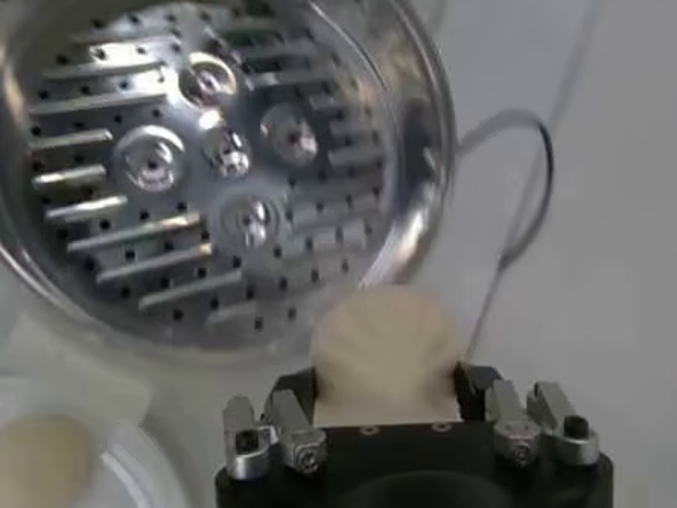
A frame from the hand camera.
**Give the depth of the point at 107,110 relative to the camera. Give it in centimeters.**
34 centimeters.

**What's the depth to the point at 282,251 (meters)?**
0.36 meters.

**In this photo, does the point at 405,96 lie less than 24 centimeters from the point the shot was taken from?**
No.

